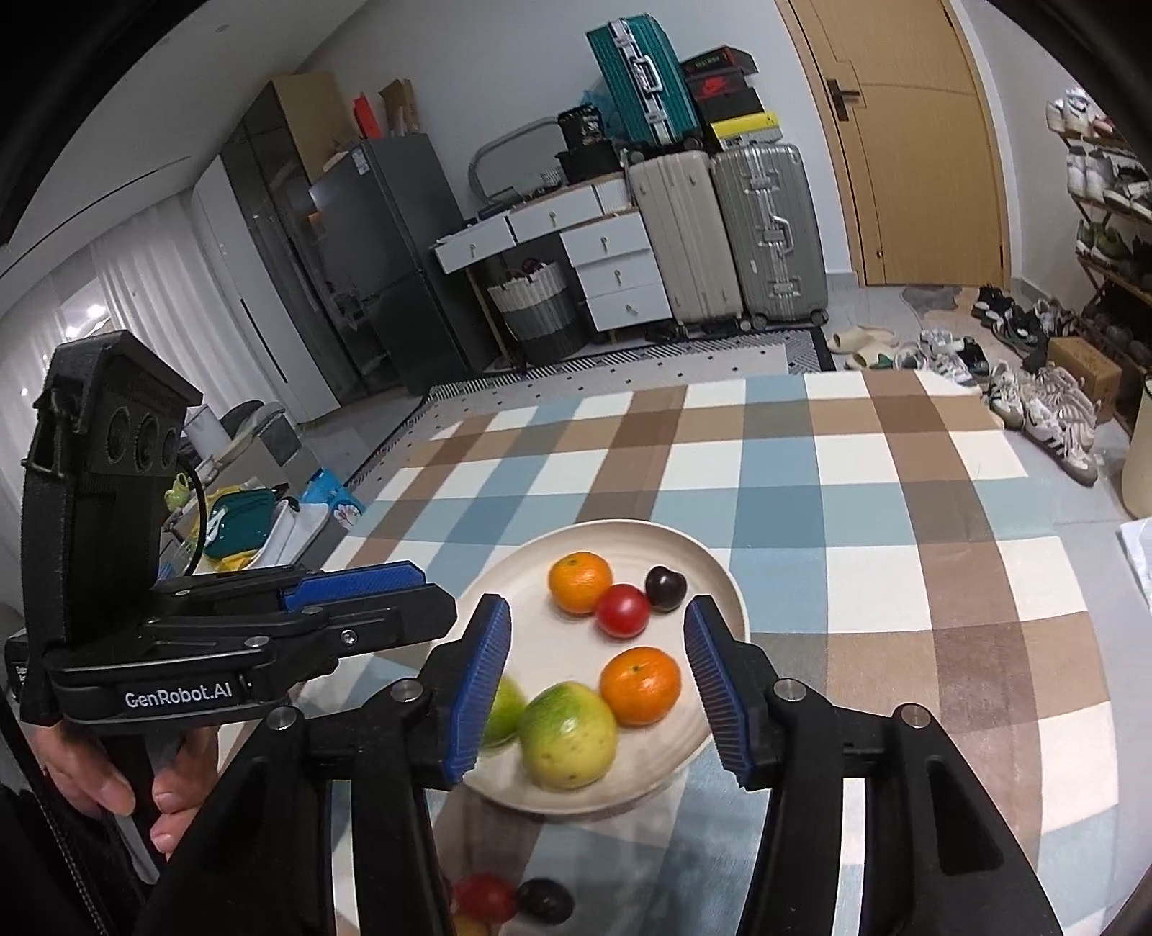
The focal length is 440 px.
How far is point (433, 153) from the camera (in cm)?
169.8
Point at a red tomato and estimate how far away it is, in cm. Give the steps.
Position in the image: (621, 609)
Endpoints: (607, 634), (638, 589)
Apparent size = sqrt((638 - 607)**2 + (634 - 589)**2) = 55 px
Real size ~ 3.2 cm
Distance from the camera = focal length * real size / apparent size = 440 * 3.2 / 55 = 25.6 cm
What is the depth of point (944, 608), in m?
0.20
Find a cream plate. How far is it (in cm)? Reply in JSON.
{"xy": [554, 645], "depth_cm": 27.1}
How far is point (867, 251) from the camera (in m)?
1.56
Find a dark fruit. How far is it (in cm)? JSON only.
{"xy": [666, 586], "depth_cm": 25.4}
